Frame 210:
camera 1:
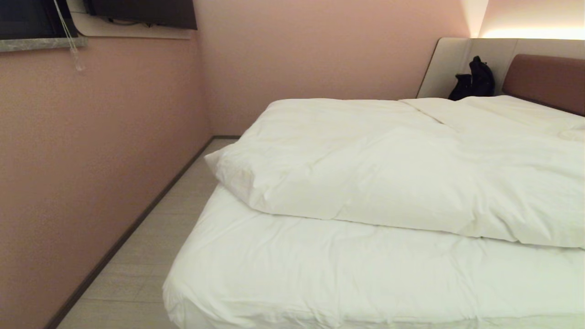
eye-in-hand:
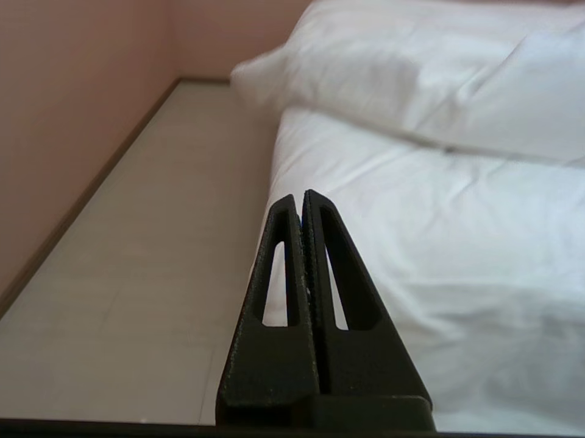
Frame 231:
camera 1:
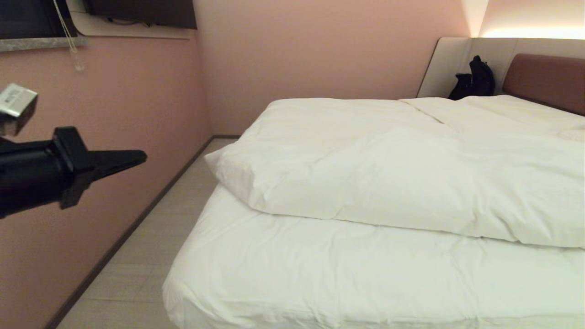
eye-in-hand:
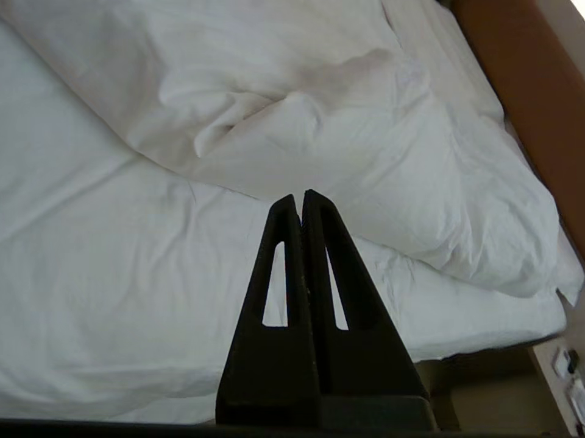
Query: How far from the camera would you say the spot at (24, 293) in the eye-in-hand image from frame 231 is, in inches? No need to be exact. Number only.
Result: 13
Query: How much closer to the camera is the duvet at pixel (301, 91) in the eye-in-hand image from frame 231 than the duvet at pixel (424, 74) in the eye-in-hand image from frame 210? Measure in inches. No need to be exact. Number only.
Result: 3
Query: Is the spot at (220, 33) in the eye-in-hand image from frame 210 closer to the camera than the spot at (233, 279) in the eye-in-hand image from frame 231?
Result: no
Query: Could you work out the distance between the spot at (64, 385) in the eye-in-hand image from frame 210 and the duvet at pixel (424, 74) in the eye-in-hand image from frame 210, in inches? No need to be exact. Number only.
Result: 36
